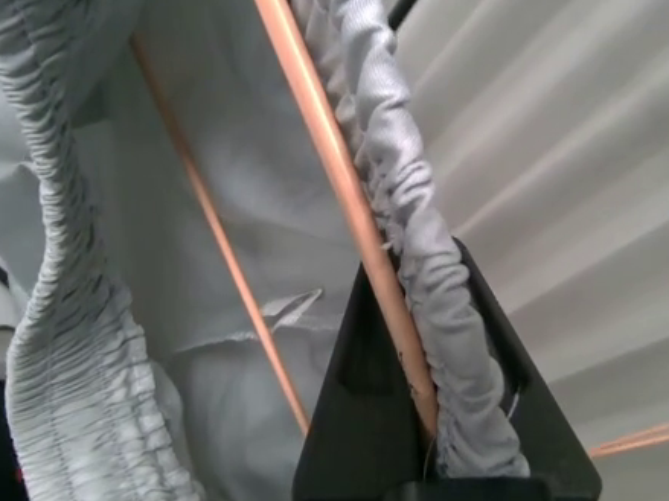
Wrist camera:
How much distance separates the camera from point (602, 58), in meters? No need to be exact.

Around 0.98 m.

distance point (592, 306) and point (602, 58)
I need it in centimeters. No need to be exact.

Around 53 cm.

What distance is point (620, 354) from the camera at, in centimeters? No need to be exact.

Around 101 cm.

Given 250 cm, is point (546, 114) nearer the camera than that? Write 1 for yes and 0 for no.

1

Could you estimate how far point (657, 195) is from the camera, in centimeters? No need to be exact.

Around 92 cm.

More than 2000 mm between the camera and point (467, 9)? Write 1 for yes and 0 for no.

0

